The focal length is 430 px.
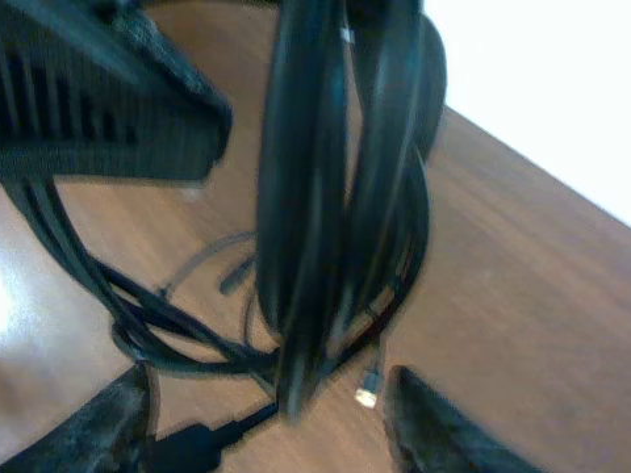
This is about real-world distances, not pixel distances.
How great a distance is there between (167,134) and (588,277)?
21.75 inches

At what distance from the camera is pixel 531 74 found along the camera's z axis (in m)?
0.55

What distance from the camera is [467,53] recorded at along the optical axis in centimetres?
59.8

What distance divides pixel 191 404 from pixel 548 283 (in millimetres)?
412

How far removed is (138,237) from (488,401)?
1.387 ft

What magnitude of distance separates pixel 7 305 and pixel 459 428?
0.53m

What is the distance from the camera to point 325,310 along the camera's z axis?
93 mm

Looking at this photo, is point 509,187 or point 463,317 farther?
point 509,187

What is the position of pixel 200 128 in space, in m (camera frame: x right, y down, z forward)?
(-0.023, -0.022, 0.084)

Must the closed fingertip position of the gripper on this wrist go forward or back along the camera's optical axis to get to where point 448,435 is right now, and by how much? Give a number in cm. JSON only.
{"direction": "back", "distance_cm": 2.7}

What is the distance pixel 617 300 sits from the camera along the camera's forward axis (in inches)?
19.70

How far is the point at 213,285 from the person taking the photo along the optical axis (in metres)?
0.48

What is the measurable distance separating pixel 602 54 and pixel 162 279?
540 millimetres

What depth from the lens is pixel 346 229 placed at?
8.6 cm

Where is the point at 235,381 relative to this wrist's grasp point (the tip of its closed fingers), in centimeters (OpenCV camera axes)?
(-7.1, 11.1, 32.6)

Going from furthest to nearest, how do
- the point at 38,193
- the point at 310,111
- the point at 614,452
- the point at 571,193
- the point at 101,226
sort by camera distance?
1. the point at 571,193
2. the point at 101,226
3. the point at 614,452
4. the point at 38,193
5. the point at 310,111

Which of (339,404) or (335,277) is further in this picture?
(339,404)

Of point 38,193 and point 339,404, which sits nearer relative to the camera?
point 38,193

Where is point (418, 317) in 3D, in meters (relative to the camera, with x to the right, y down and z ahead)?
(0.110, 0.087, 0.473)

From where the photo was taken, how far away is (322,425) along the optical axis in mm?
405

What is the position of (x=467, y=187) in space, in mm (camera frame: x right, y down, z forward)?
(198, -65, 582)

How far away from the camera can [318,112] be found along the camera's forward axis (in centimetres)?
7.4

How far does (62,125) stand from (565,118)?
59.8 centimetres

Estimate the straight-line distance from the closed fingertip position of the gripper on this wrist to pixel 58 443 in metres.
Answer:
0.05

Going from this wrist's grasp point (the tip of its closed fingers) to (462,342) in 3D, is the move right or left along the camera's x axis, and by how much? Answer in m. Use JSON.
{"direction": "right", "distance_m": 0.161}

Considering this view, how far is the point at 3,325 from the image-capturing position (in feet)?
1.43

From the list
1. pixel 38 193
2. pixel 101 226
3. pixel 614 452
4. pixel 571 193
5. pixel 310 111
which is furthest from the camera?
pixel 571 193
